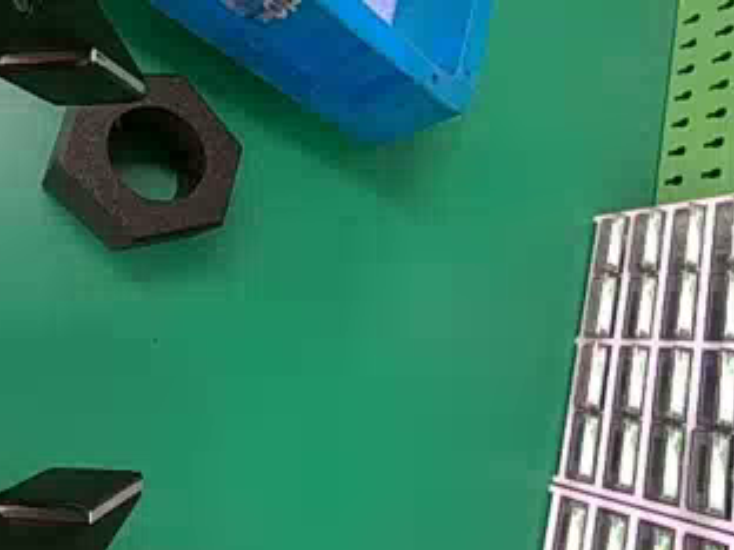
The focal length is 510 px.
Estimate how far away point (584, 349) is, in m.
0.589
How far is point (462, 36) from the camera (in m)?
0.354
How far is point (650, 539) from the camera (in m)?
0.469
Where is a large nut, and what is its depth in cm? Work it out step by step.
Location: (130, 219)
Opposite edges: (62, 201), (229, 133)
Span in pixels = sqrt((229 - 62)^2 + (201 - 133)^2) = 180 px
True span ≈ 9.5 cm
Depth = focal length * true span / span in pixels = 510 * 9.5 / 180 = 26.9 cm
